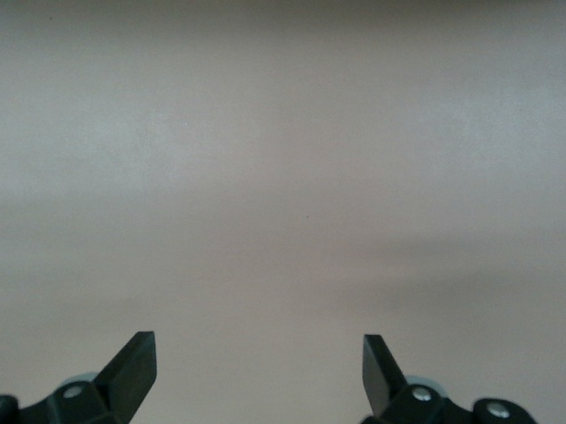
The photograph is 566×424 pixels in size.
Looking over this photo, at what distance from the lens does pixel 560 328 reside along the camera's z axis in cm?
59.3

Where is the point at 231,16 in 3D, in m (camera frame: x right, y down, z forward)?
(-0.080, -0.305, 0.547)

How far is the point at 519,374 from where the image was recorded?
601 mm

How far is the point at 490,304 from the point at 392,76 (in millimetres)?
413

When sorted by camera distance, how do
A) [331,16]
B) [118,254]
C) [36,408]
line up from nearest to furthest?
[36,408] → [331,16] → [118,254]

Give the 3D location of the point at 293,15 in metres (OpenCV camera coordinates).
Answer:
(0.017, -0.306, 0.546)

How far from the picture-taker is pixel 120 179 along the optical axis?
57.5cm

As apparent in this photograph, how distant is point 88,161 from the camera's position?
0.57 m

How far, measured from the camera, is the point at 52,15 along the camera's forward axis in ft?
1.80

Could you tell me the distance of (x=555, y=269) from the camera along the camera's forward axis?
1.912 ft

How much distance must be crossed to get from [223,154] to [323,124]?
0.17 metres

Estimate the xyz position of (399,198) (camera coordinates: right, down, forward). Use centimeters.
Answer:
(19.0, -2.2, 57.4)

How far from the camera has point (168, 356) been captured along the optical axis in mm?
605

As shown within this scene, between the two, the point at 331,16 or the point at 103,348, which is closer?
the point at 331,16

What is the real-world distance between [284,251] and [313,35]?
0.35 m

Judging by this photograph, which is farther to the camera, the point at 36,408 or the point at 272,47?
the point at 272,47

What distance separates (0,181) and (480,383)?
880mm

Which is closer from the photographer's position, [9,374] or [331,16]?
[331,16]

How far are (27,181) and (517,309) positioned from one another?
846mm

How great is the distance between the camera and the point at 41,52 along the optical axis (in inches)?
21.87

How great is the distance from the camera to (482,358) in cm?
59.9

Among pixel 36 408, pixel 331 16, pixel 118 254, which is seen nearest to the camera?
pixel 36 408

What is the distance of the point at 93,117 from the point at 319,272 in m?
0.45
